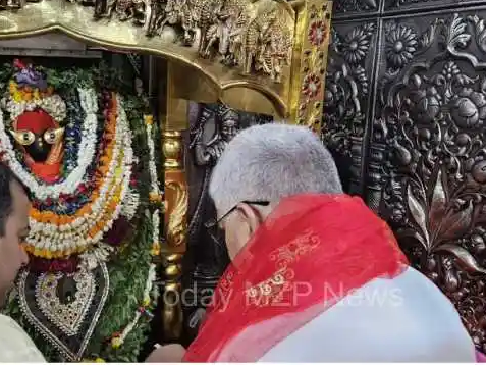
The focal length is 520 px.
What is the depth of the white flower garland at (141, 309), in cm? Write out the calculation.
Edges: (156, 265), (112, 348)
True span ≈ 34.6 cm
Apparent span = √((156 − 112)² + (348 − 265)²) = 94 px
Distance = focal length × true span / apparent span = 520 × 34.6 / 94 = 191.4 cm
